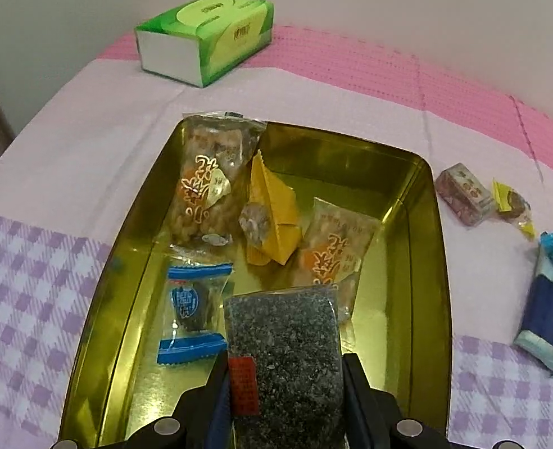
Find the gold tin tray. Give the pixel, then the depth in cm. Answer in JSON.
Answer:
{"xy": [426, 284], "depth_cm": 19.0}

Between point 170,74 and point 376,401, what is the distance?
362 mm

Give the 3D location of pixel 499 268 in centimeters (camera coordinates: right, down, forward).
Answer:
(17.9, 3.0, 23.4)

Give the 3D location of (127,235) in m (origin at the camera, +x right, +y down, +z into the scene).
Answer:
(-0.081, 0.004, 0.177)

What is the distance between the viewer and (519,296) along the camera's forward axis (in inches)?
8.70

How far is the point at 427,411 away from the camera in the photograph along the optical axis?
14.5 cm

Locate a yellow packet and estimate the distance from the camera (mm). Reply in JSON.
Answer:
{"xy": [274, 217], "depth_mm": 195}

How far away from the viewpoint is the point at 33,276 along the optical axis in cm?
20.3

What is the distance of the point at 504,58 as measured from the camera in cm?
37.4

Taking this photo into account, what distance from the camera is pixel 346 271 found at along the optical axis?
20.1 cm

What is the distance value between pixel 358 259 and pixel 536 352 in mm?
156

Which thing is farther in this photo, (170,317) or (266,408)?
(170,317)

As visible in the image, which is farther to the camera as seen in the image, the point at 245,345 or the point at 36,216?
the point at 36,216

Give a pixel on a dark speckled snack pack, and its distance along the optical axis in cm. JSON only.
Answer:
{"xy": [285, 373], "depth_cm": 9.6}

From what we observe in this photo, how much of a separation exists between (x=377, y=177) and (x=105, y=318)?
0.202 metres

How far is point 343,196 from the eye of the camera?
0.839 feet

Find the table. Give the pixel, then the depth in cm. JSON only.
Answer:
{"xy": [21, 205], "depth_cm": 23.8}

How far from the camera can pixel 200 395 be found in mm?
85

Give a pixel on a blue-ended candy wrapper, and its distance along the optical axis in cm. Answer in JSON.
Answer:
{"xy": [191, 307], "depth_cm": 17.9}

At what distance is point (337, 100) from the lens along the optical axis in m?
0.335

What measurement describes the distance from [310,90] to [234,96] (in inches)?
3.09

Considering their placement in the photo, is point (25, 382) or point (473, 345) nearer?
point (25, 382)
